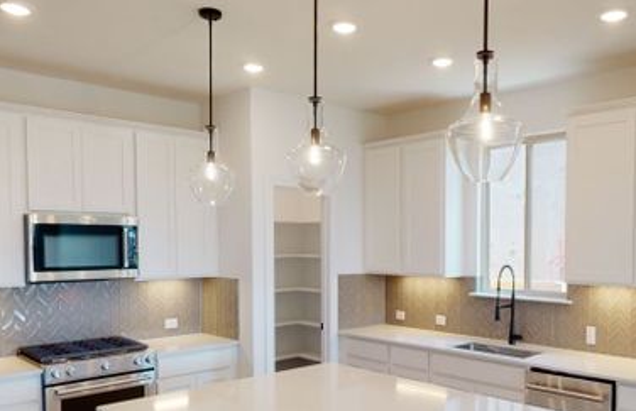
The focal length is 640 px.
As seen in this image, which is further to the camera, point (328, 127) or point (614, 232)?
point (328, 127)

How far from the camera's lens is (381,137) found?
5.53 metres

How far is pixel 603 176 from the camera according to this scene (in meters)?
3.68

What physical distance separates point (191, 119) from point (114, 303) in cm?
157

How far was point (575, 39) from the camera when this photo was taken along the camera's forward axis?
345cm

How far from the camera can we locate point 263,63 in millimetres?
4155

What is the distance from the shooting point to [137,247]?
182 inches

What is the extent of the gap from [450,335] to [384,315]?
778 mm

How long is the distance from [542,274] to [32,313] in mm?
3540

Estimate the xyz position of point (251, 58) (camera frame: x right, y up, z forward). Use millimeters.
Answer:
(-370, 864, 4044)

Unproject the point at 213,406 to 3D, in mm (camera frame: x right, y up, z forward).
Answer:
(-440, -890, 2772)

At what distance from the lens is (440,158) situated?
471 centimetres

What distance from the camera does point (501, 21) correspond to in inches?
127

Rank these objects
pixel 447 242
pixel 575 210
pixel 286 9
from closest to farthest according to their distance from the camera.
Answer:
1. pixel 286 9
2. pixel 575 210
3. pixel 447 242

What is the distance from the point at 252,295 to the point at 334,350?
0.86 meters

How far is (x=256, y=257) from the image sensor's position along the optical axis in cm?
471

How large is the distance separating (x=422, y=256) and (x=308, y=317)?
1.23 metres

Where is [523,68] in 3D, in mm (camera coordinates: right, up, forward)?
(1325, 855, 4022)

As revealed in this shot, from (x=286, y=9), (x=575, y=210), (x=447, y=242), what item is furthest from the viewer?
(x=447, y=242)

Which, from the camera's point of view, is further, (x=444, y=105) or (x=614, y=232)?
(x=444, y=105)

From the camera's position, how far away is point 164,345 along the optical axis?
183 inches

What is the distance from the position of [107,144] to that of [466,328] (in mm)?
2882

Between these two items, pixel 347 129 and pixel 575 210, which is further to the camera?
pixel 347 129
